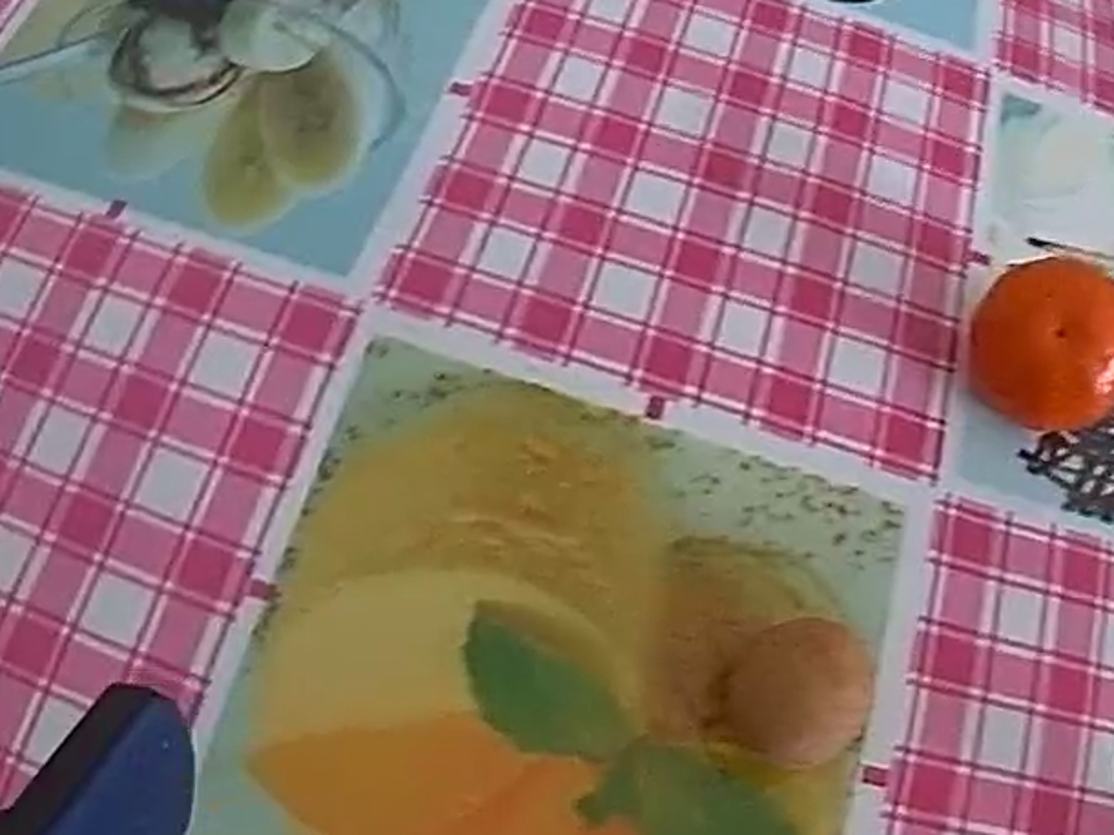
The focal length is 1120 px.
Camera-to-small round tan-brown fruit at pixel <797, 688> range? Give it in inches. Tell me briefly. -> Around 7.1 inches.
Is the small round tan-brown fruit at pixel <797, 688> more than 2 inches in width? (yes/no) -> No
